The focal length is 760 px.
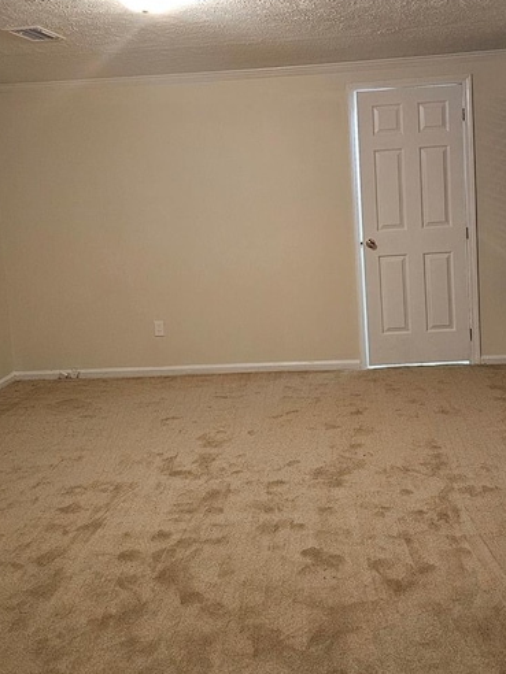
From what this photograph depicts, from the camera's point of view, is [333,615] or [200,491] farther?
[200,491]

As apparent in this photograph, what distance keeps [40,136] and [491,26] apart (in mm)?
3438

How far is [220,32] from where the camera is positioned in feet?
13.3

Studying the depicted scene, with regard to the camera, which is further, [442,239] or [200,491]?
[442,239]

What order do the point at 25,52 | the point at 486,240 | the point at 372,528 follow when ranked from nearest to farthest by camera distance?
the point at 372,528 → the point at 25,52 → the point at 486,240

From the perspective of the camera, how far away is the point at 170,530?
355cm

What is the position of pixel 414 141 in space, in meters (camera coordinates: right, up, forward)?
(1.20, 1.44, 5.48)

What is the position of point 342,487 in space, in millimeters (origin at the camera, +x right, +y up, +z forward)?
(444, -733, 3845)

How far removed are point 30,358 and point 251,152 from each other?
2437mm

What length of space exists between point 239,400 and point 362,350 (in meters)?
1.13

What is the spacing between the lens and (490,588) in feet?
9.44

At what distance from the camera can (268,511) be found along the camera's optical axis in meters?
3.65

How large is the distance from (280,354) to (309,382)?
46 centimetres

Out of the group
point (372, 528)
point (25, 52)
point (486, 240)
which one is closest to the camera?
point (372, 528)

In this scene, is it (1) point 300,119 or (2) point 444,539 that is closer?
(2) point 444,539

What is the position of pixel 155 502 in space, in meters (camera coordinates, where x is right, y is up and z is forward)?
(-0.47, -0.80, 3.86)

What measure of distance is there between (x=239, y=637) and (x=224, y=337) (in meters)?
3.48

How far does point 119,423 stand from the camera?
5.07m

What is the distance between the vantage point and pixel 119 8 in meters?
3.39

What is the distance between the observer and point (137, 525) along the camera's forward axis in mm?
3628

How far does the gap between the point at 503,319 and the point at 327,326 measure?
1.34m

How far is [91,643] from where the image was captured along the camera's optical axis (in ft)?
9.13

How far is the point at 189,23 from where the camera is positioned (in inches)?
149
